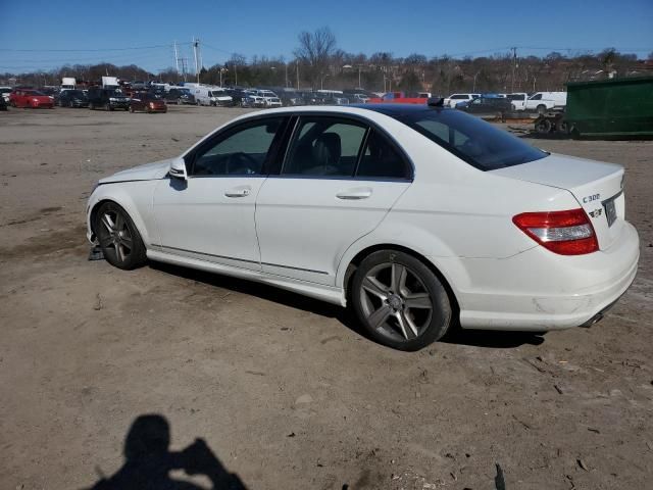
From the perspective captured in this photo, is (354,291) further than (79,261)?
No

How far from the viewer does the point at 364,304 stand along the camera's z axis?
3.74 meters

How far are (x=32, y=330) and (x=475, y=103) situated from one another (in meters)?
36.4

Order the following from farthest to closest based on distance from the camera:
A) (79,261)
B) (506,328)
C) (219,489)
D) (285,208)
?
(79,261) → (285,208) → (506,328) → (219,489)

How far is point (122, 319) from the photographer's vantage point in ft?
14.2

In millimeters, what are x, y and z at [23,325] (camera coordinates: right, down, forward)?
(-2373, 628, 4254)

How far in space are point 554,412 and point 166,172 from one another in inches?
143

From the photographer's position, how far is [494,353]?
11.9 ft

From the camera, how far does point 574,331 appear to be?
12.8 ft

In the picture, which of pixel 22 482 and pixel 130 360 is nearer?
pixel 22 482

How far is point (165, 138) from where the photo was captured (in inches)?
809

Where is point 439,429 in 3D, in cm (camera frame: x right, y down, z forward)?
(59, 97, 285)

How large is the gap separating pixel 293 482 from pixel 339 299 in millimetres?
1535

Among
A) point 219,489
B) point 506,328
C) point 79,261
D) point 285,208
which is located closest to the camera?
point 219,489

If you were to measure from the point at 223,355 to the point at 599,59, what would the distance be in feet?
255

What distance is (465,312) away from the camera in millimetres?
3332

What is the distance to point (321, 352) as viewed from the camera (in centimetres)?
372

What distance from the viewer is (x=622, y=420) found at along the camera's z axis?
2.87 meters

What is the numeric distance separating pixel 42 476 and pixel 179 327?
165 centimetres

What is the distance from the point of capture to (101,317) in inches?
172

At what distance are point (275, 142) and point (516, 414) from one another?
99.9 inches

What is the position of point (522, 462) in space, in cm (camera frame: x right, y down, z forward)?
(93, 104, 258)

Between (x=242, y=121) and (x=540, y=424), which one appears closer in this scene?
(x=540, y=424)
